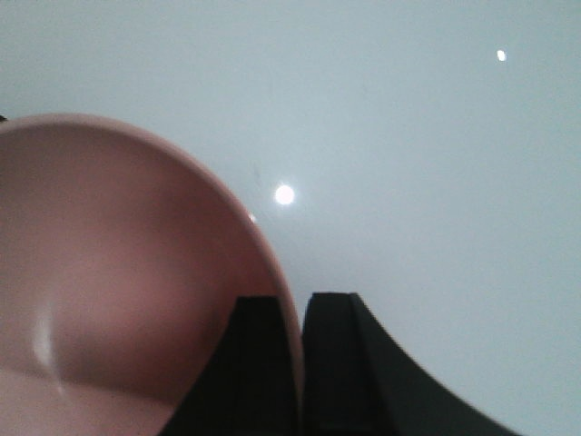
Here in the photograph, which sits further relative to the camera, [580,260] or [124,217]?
[580,260]

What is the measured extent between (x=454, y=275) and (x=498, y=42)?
0.873ft

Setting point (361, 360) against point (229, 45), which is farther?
point (229, 45)

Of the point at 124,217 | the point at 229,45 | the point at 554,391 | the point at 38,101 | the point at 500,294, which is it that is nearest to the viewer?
the point at 124,217

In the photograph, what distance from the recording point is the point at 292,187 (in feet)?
1.190

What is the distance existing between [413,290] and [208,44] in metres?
0.300

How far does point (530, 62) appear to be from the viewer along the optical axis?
0.443 meters

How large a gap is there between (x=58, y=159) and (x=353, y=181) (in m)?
0.269

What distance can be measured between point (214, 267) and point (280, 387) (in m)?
0.075

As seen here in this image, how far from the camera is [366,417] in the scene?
8.2cm

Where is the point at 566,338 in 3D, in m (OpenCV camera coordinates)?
(0.193, 0.091, 0.312)

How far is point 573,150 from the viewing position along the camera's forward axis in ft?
1.286

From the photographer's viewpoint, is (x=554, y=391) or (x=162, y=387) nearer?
(x=162, y=387)

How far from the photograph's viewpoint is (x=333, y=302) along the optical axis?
0.393 feet

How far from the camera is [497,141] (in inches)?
15.51

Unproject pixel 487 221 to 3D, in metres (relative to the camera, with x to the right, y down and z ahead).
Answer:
(0.158, 0.011, 0.355)

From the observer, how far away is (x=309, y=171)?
37.1cm

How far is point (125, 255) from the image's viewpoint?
0.502 feet

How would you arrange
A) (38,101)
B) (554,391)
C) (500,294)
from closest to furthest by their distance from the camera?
(554,391), (500,294), (38,101)

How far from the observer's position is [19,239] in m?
0.140

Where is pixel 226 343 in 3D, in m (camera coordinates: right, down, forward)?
(-0.014, 0.030, 0.099)

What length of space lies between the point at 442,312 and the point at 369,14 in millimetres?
317
